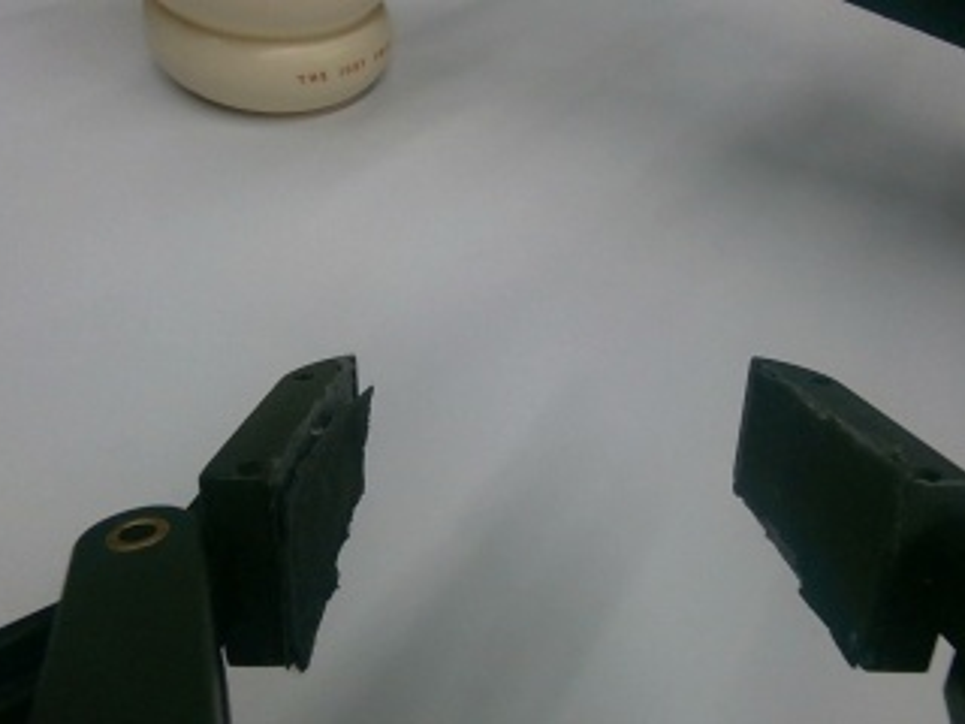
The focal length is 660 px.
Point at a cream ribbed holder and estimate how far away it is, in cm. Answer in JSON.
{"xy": [275, 55], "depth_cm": 25.1}
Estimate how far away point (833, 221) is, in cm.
29.3
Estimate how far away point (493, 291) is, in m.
0.236
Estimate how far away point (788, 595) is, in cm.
18.5
